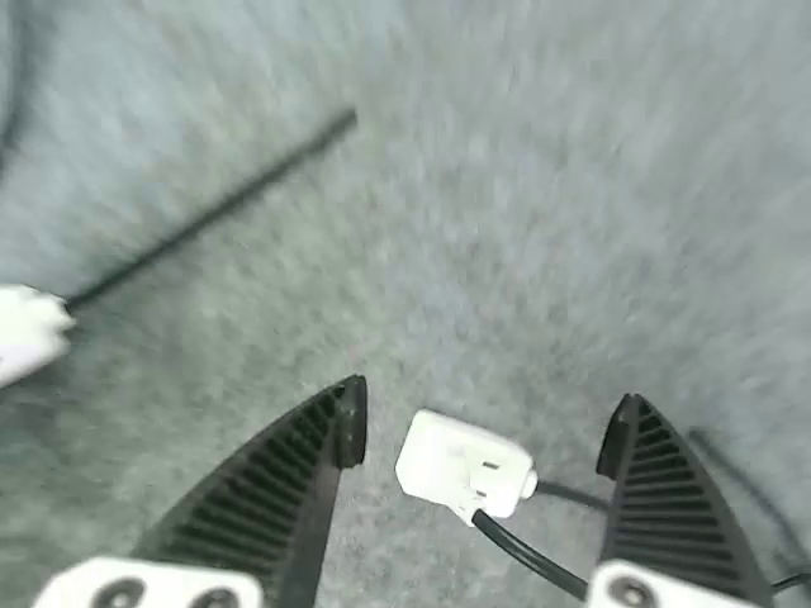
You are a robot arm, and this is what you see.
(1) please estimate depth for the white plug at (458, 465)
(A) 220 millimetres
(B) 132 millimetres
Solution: (A) 220 millimetres
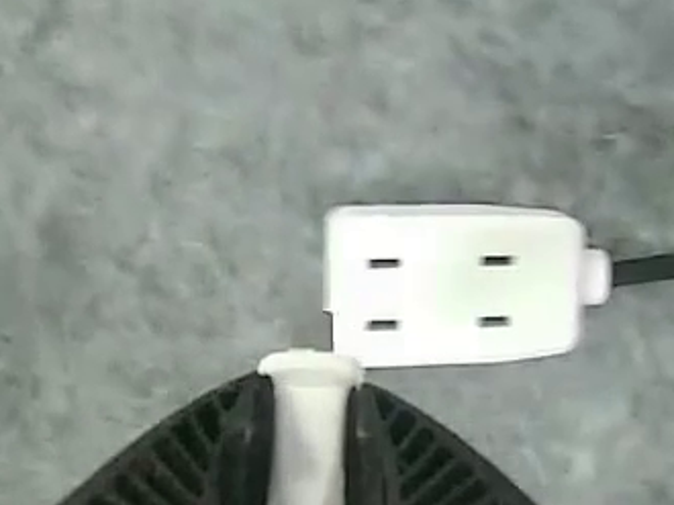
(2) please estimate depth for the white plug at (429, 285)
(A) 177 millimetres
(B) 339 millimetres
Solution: (A) 177 millimetres
